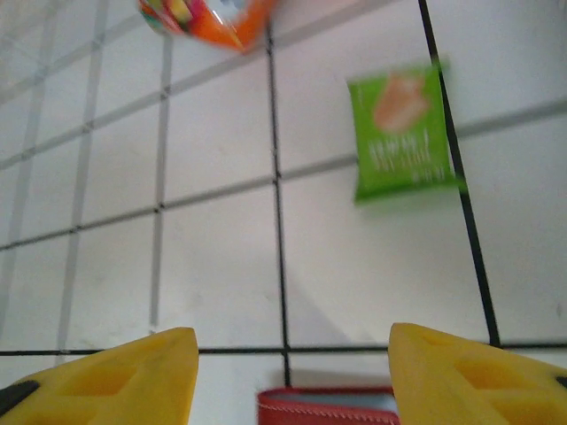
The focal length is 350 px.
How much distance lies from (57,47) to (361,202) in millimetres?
421

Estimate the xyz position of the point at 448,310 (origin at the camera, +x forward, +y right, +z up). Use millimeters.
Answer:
(158, 75, -43)

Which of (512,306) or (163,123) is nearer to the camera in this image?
(512,306)

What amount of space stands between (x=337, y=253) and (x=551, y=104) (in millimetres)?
120

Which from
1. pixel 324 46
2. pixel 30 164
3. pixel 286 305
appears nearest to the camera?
pixel 286 305

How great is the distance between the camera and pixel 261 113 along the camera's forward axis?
0.770 ft

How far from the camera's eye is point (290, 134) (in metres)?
0.22

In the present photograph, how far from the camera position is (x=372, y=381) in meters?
0.17

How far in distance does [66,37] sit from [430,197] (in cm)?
43.7

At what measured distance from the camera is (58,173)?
1.107ft

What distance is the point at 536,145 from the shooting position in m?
0.16

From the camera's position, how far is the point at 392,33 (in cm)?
20.3

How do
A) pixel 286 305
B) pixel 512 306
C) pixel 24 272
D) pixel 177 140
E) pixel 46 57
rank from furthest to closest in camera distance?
pixel 46 57
pixel 24 272
pixel 177 140
pixel 286 305
pixel 512 306

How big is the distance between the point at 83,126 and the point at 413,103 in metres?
0.31

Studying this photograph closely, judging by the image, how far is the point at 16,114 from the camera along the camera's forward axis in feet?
1.35

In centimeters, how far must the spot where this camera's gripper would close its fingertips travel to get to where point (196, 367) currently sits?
2.7

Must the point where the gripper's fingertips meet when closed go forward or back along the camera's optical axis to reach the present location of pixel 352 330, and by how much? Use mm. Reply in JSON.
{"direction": "forward", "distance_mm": 82}

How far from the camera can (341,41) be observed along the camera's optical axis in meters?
0.22

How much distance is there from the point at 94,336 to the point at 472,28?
31.6cm

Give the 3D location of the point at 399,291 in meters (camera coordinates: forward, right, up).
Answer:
(0.169, 0.056, -0.037)

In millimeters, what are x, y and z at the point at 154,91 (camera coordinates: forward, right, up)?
(296, -109, 106)

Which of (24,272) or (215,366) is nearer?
(215,366)

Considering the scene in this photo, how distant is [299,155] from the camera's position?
21.3 cm

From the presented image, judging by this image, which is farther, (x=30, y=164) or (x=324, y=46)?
(x=30, y=164)

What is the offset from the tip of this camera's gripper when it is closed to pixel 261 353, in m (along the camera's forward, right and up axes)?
(0.102, -0.014, -0.042)

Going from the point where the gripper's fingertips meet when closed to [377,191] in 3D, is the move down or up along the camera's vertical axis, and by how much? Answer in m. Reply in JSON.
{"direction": "up", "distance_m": 0.047}

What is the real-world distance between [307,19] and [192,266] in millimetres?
184
